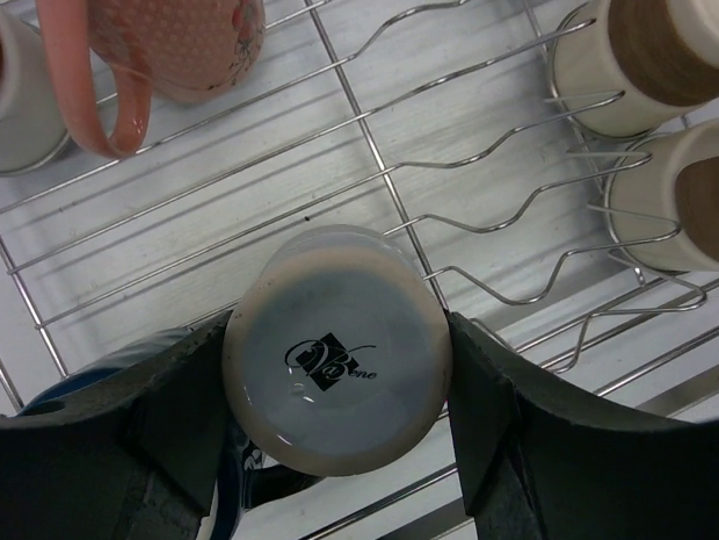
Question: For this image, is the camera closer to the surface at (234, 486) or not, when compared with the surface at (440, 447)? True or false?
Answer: true

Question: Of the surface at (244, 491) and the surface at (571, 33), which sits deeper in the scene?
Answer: the surface at (571, 33)

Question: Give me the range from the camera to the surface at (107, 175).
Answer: 24.8 cm

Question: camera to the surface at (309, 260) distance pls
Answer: 12.4 cm

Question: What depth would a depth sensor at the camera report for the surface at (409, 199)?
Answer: 26.1 cm

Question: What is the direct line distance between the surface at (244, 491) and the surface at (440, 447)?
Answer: 14.5 cm

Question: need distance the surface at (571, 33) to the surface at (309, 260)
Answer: 18.5 cm

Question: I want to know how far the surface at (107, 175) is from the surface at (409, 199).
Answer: 16.9 cm

